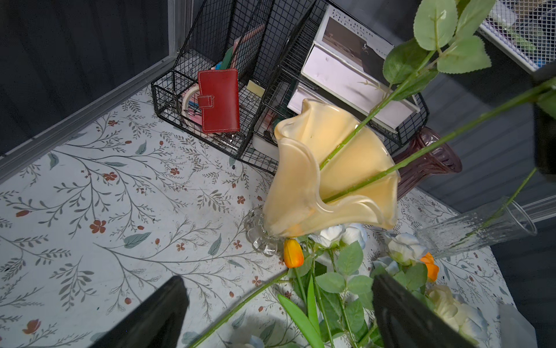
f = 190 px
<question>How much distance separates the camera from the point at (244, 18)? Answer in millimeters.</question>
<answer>That's 505 millimeters.</answer>
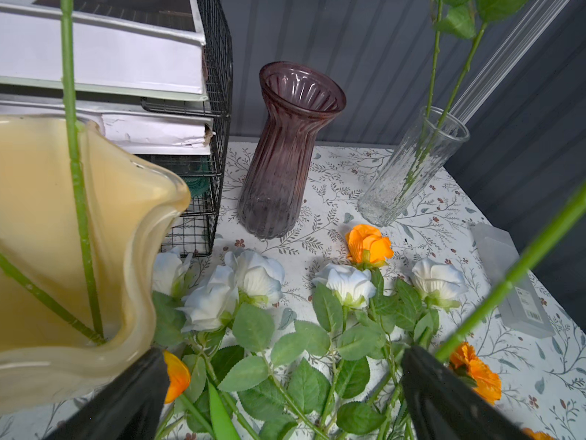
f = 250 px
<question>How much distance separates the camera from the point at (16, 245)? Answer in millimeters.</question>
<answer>That's 142 millimeters.</answer>
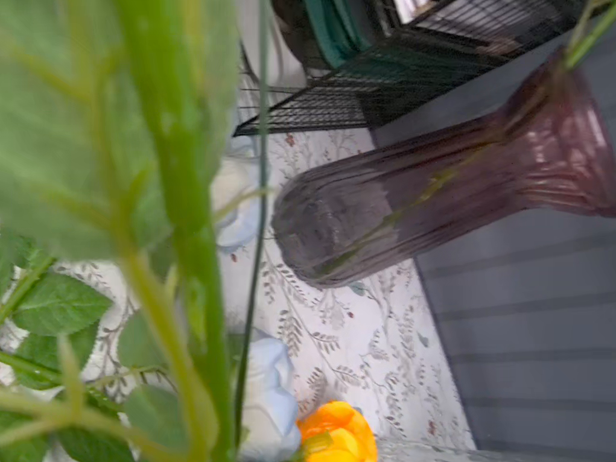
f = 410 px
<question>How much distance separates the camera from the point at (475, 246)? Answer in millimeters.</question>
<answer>That's 547 millimeters.</answer>
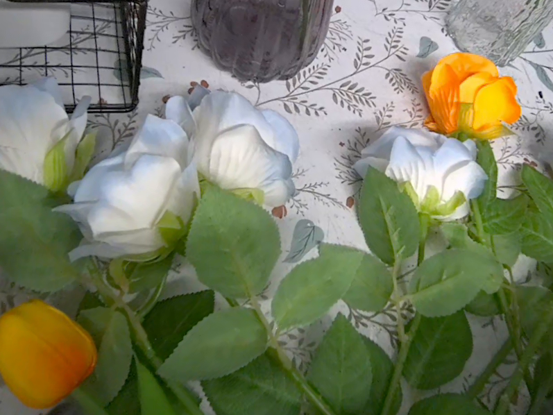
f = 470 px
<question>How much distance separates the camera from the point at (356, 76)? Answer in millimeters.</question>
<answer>That's 376 millimeters.</answer>
